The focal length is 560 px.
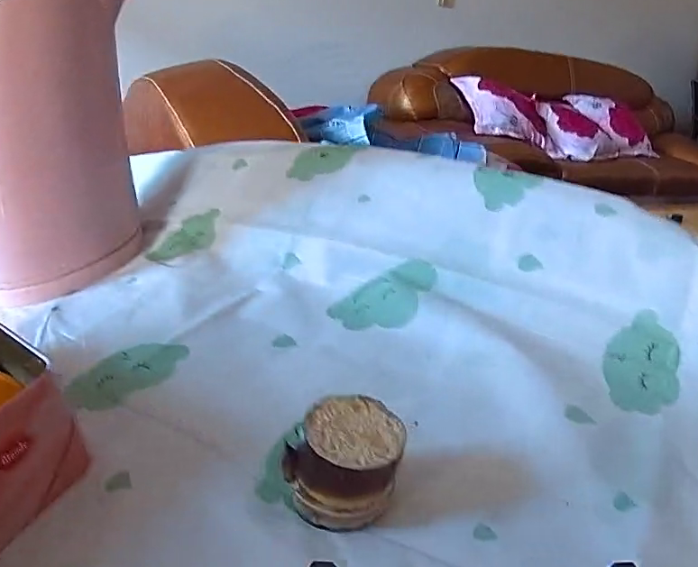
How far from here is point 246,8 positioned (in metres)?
2.279

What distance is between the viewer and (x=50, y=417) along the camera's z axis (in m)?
0.190

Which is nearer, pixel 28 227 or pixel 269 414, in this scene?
pixel 269 414

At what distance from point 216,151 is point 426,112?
6.866ft

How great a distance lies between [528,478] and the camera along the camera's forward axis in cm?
19.1

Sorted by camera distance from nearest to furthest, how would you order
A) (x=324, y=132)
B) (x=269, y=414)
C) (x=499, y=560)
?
(x=499, y=560), (x=269, y=414), (x=324, y=132)

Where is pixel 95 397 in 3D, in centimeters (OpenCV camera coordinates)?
(-12.5, 4.7, 24.6)

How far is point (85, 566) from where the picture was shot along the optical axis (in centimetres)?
16.3

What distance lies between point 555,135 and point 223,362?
2.422 meters

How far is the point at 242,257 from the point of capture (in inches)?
14.67

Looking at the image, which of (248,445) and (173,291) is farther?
(173,291)

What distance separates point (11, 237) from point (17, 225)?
0.034 feet

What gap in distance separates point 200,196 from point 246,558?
1.031 feet

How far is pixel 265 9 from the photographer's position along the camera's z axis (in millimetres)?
2315

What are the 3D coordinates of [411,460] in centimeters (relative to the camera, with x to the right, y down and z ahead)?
(2.4, 6.8, 20.5)

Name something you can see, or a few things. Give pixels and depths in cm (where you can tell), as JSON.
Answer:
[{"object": "pink kettle", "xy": [35, 124]}, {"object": "small brown jar", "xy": [348, 464], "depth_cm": 16.4}, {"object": "cloud-print cloth", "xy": [554, 350], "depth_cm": 26.5}]

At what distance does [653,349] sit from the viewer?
0.258 m

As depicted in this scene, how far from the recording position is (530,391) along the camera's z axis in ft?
0.771
